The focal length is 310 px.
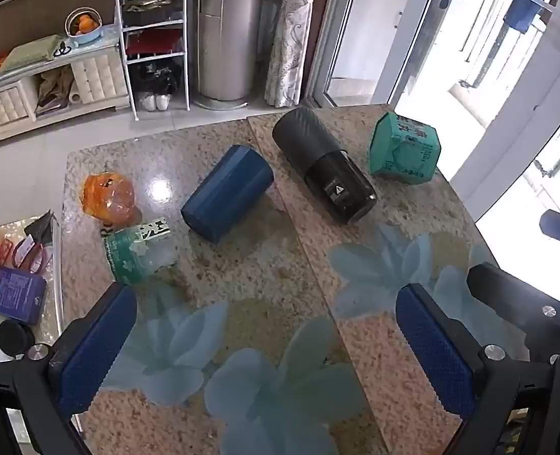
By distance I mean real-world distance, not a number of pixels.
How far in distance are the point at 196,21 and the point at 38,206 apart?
1215 mm

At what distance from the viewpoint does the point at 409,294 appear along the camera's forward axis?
10.6cm

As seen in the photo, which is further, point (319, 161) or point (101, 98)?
point (101, 98)

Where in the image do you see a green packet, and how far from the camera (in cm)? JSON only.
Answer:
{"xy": [404, 152], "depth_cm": 42.8}

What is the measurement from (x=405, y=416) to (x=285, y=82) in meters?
1.617

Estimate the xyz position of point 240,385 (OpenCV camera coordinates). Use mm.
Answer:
(-42, 177, 312)

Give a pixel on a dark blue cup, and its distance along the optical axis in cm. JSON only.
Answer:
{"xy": [227, 193], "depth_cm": 37.0}

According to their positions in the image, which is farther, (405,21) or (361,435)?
(405,21)

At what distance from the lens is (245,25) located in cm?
129.3

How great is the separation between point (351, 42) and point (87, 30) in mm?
1453

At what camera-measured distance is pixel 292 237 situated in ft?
1.373

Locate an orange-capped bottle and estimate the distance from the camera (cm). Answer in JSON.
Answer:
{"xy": [108, 197], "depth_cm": 33.7}

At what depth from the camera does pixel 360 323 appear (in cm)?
36.9

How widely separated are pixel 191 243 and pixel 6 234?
0.682 metres

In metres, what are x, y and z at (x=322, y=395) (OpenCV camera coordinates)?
(0.050, 0.194, 0.319)

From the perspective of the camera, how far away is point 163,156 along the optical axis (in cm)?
45.7

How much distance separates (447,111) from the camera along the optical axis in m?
2.139

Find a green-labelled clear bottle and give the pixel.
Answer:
[133, 248]

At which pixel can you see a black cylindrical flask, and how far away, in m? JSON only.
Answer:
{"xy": [323, 173], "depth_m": 0.406}

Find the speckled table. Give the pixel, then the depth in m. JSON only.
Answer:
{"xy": [278, 443], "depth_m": 0.283}

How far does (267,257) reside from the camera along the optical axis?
15.65 inches

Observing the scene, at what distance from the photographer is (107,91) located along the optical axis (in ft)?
4.592

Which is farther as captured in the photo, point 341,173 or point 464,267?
point 464,267
